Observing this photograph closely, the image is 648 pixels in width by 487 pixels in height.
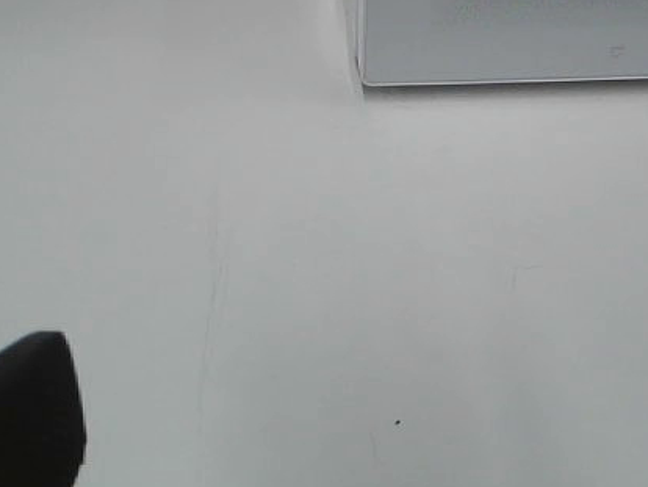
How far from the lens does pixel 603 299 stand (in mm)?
447

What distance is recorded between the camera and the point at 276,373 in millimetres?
425

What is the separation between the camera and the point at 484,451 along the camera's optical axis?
39.6cm

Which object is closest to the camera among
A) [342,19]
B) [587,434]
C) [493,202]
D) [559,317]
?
[587,434]

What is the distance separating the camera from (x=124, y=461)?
40.0 cm

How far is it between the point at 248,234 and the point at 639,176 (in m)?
0.262

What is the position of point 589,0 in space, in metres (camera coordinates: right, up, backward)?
(0.174, 0.159, -0.487)

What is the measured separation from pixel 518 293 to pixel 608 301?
0.052 metres

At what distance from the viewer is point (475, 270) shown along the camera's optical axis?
46.2 centimetres

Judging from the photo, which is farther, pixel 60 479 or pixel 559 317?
pixel 559 317

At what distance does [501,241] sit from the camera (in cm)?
47.3

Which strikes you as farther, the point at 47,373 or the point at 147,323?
the point at 147,323

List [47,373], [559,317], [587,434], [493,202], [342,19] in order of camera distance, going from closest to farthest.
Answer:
[47,373] < [587,434] < [559,317] < [493,202] < [342,19]

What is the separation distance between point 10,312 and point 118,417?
0.306 ft

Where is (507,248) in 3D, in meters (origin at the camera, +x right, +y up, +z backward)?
(0.113, -0.003, -0.471)

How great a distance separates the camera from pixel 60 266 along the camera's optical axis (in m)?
0.469

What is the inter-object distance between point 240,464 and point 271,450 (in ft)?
0.053

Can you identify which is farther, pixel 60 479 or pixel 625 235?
pixel 625 235

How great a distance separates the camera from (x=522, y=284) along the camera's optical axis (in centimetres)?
45.5

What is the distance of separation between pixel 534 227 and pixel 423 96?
0.135m

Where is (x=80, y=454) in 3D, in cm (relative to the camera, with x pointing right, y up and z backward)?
(-3.8, -3.3, -12.9)

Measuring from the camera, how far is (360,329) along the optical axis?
44.0 centimetres

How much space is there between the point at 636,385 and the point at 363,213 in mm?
188
